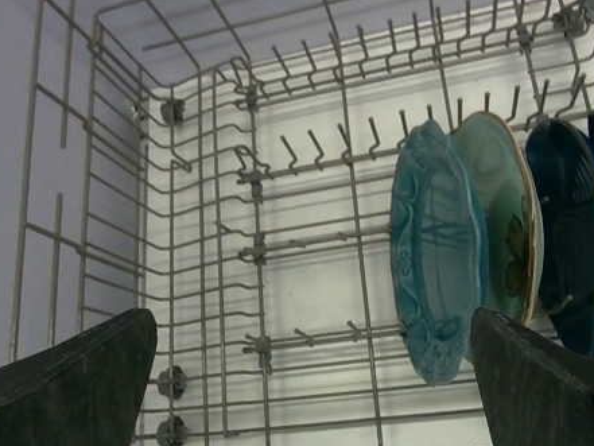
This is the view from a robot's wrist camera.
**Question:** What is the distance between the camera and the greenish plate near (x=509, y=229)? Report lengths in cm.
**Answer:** 37.2

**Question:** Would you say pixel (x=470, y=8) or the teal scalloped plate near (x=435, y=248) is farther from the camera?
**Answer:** pixel (x=470, y=8)

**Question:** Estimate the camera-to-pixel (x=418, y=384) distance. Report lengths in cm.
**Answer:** 48.8

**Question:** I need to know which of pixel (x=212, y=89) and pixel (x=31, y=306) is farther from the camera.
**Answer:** pixel (x=212, y=89)

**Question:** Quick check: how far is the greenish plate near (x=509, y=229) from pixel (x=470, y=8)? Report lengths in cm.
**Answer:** 32.5

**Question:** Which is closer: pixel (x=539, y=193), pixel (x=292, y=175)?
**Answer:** pixel (x=539, y=193)

